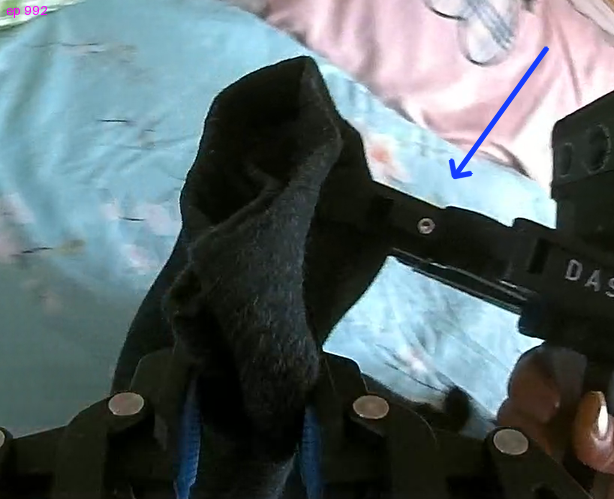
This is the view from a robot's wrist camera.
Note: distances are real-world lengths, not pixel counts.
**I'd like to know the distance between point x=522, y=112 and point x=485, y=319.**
~46.5cm.

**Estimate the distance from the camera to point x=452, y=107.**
~73.9cm.

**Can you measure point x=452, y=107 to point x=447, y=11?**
~17.1cm.

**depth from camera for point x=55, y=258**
~28.3cm.

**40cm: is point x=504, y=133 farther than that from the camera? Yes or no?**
Yes.

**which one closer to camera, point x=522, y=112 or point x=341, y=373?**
Point x=341, y=373.

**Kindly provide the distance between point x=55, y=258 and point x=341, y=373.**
~25.7cm.

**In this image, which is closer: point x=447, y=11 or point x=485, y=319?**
Point x=485, y=319.

